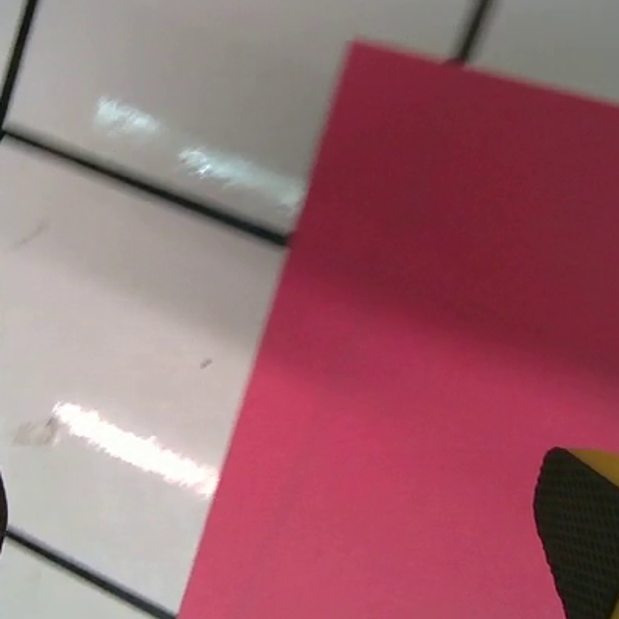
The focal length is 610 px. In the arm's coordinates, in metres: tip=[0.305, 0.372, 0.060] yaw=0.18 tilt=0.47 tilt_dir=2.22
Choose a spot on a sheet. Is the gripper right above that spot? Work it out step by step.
Sheet: at (504, 345)
Where the gripper would land: (314, 398)
Offset right in the image ~ 0.041 m
Offset up in the image ~ 0.013 m
Image right, in the arm's axes = (cos(yaw), sin(yaw)) = (cos(0.18), sin(0.18)) = (0.984, 0.179)
Image up, in the arm's axes = (-sin(yaw), cos(yaw)) = (-0.179, 0.984)
Move = offset right * image right + offset up * image up = 0.041 * (0.984, 0.179) + 0.013 * (-0.179, 0.984) = (0.038, 0.020) m
Goal = tip + move = (0.305, 0.372) + (0.038, 0.020) = (0.343, 0.392) m
Length of the move = sqrt(0.038**2 + 0.020**2) = 0.043 m
Lined up (within 0.02 m)? 0.043 >= 0.02, so no
